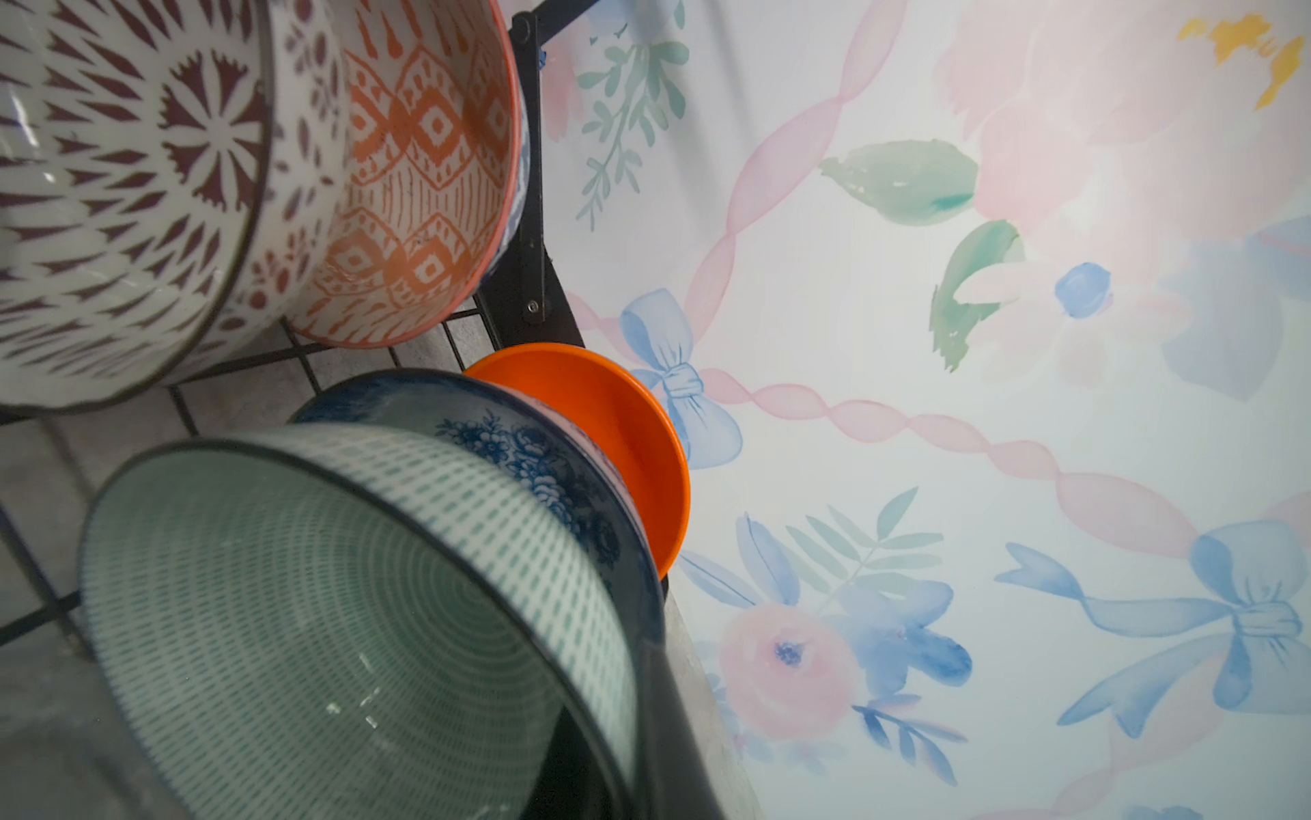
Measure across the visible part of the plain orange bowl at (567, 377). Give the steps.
Physical size ≈ 9.1 cm
Opposite edges: (521, 345), (688, 519)
Size in the image = √((688 - 521)² + (519 - 345)²) = 241 px
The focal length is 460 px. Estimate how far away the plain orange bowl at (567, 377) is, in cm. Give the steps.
Depth = focal length · physical size / size in the image = 460 · 9.1 / 241 = 17.4 cm
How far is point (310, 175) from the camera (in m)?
0.079
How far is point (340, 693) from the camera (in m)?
0.116
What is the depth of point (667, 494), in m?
0.187
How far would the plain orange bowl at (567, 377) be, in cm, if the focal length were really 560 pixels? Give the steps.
Depth = focal length · physical size / size in the image = 560 · 9.1 / 241 = 21.1 cm
